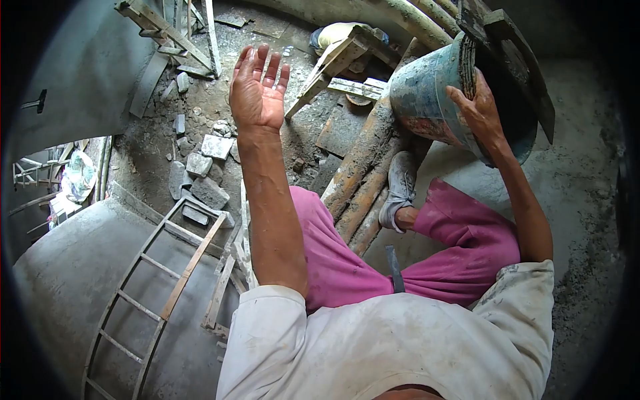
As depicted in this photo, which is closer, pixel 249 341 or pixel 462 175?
pixel 249 341

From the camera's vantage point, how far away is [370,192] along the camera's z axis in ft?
2.183

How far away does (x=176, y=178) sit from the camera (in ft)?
5.840

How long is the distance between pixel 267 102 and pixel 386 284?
396 mm

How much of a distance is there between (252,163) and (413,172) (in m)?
0.545

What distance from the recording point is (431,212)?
1.489 ft

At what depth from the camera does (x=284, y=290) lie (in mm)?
276

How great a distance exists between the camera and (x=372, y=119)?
0.596 meters

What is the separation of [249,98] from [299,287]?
0.897ft

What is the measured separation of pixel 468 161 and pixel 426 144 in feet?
1.364

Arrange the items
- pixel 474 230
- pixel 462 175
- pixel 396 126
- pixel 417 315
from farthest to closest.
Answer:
pixel 462 175 → pixel 396 126 → pixel 474 230 → pixel 417 315

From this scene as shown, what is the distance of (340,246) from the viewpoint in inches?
14.88

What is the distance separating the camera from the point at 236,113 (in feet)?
0.704

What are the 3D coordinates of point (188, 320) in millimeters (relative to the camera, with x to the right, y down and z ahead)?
(-1182, 1052, 1341)

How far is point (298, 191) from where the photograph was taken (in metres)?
0.343

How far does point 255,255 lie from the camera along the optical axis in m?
0.287

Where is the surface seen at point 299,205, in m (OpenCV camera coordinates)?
(-0.032, 0.003, 0.328)

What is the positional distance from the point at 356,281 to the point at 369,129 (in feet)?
1.485

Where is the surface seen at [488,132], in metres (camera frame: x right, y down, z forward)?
(0.248, -0.106, 0.211)

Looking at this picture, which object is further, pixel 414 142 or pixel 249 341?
pixel 414 142

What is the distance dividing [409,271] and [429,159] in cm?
92.3

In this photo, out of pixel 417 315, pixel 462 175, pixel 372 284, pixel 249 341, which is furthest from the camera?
pixel 462 175

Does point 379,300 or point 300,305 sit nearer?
point 300,305
